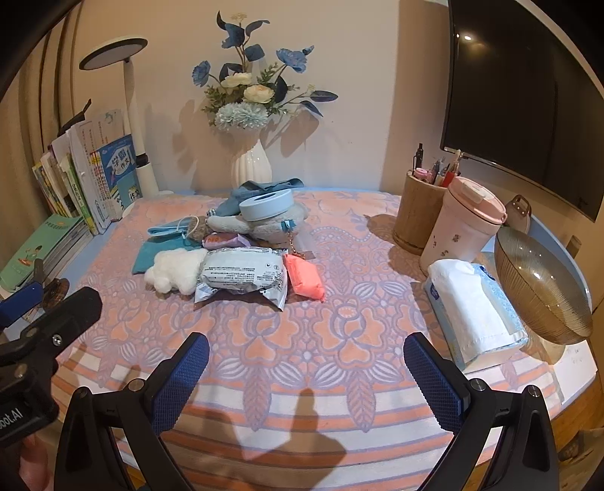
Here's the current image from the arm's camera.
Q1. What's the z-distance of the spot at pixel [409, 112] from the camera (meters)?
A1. 0.405

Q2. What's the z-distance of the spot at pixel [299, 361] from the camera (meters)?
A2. 0.217

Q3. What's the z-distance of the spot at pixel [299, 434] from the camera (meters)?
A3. 0.161

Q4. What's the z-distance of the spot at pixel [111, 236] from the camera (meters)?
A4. 0.364

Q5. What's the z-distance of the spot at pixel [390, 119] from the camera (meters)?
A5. 0.424

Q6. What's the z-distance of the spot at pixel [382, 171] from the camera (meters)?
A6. 0.515

